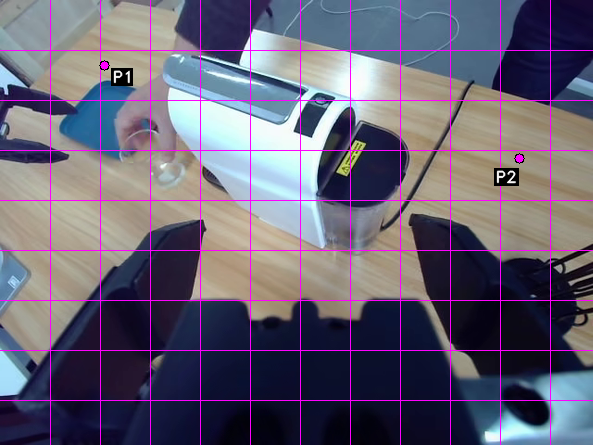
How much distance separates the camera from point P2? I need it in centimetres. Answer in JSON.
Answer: {"result_cm": 44.6}
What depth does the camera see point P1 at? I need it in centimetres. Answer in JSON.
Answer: {"result_cm": 69.2}
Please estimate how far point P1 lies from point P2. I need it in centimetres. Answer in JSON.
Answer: {"result_cm": 95.2}
